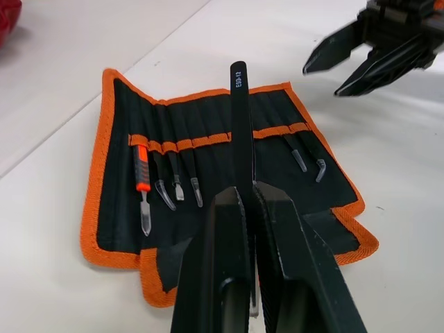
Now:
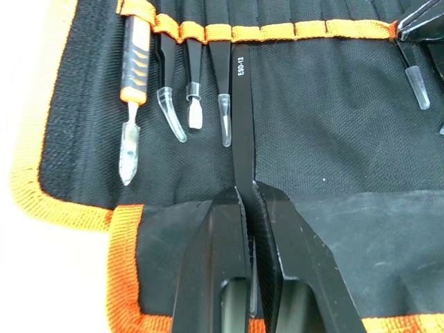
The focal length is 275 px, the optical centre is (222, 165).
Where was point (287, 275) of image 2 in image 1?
on the gripper
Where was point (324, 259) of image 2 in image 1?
on the gripper
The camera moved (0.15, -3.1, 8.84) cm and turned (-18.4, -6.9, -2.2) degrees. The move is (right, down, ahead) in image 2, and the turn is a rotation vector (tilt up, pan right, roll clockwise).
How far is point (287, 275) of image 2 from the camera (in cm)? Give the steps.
Match in image 1: it moves with the camera, so can't triangulate
Estimated depth ≈ 5.7 cm
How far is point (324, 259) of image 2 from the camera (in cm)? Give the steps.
Match in image 1: it moves with the camera, so can't triangulate
Estimated depth ≈ 6.1 cm
